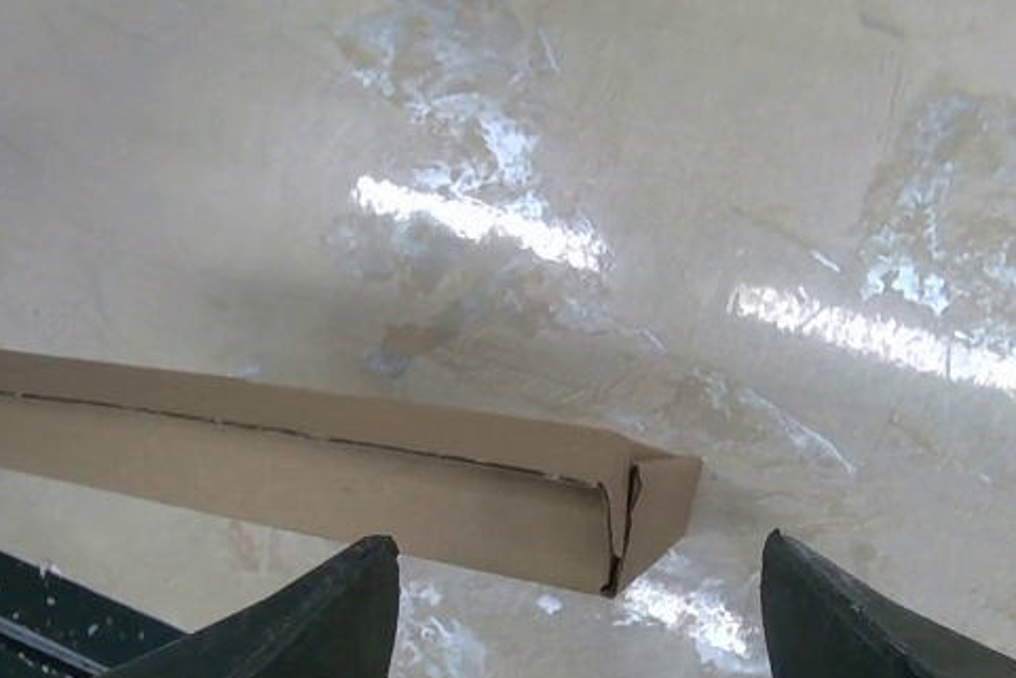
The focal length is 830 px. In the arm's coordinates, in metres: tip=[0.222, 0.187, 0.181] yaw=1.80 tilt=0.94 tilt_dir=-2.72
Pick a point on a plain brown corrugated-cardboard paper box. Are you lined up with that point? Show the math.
Plain brown corrugated-cardboard paper box: pixel (554, 503)
Going straight down, the gripper lands at: (615, 540)
Error right in the picture ≈ -0.012 m
Error up in the picture ≈ 0.008 m
Picture right, in the arm's axes = (cos(yaw), sin(yaw)) = (cos(1.80), sin(1.80)) = (-0.227, 0.974)
Picture up, in the arm's axes = (-sin(yaw), cos(yaw)) = (-0.974, -0.227)
Move = error right × picture right + error up × picture up = -0.012 × (-0.227, 0.974) + 0.008 × (-0.974, -0.227) = (-0.005, -0.014) m
Target = tip + move = (0.222, 0.187) + (-0.005, -0.014) = (0.217, 0.173) m
Length of the move = √((-0.005)² + (-0.014)²) = 0.015 m
Lined up (within 0.02 m)? 0.015 < 0.02, so yes
